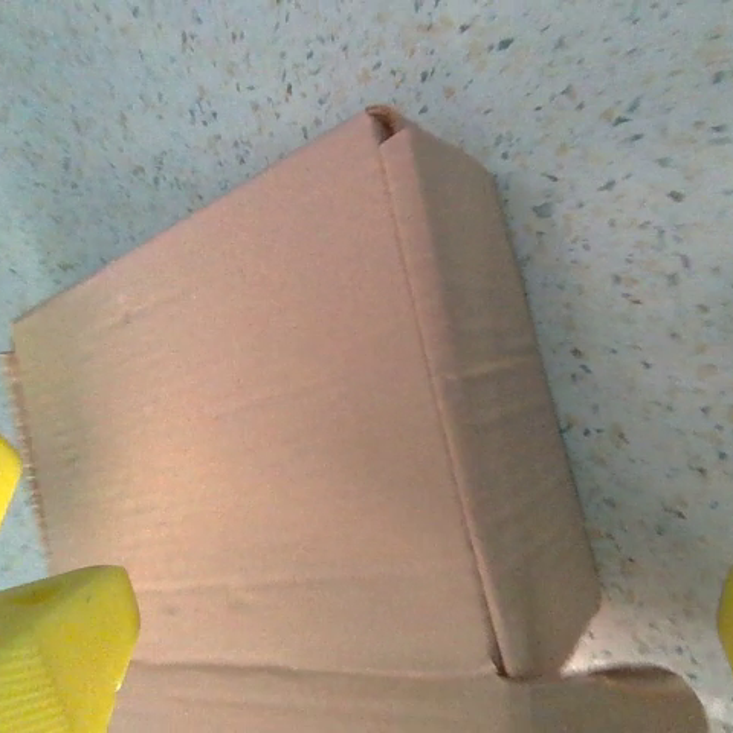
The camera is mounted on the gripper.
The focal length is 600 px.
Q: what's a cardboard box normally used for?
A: it's normally used for packing, storing or shipping things.
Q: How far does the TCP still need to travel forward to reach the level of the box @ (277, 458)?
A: 3 cm
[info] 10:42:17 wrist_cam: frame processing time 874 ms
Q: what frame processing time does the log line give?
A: the log gives a frame processing time of 874 ms.
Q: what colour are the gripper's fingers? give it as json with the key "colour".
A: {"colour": "yellow"}
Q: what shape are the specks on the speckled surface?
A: small and irregular
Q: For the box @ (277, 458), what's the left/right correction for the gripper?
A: left 3 cm
